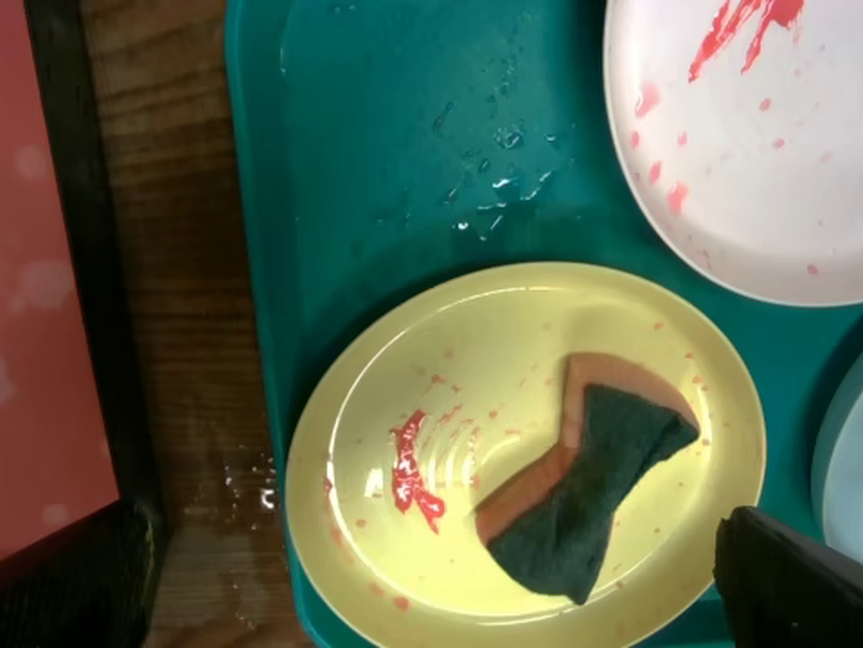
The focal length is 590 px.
Compared with the jaws, the top plate at column 811, row 114 is further to the right in the image.
Moving the top plate at column 811, row 114 over to the turquoise tray at column 427, row 161 requires a horizontal shift in the frame to the left.
best vertical move in the frame to get away from the top plate at column 811, row 114: down
